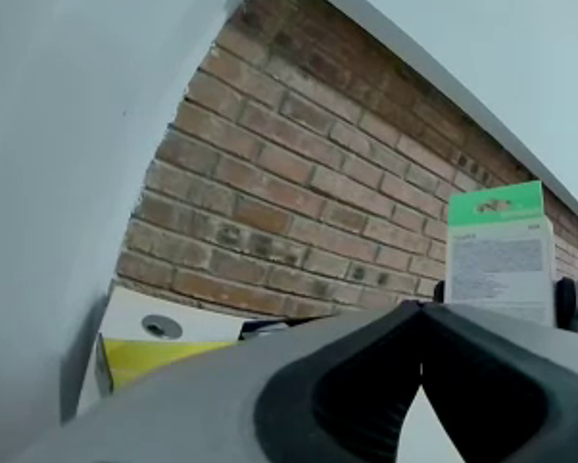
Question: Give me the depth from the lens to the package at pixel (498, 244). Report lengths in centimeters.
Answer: Depth: 14.3cm.

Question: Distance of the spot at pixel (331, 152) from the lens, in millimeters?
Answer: Its depth is about 637mm.

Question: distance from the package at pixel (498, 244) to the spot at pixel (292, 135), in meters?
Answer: Approximately 0.524m.

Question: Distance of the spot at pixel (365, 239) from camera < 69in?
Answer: yes

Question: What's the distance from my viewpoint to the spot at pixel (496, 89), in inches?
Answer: The spot at pixel (496, 89) sits about 21.5in away.

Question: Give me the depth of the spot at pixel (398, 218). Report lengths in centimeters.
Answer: That's 73.0cm.

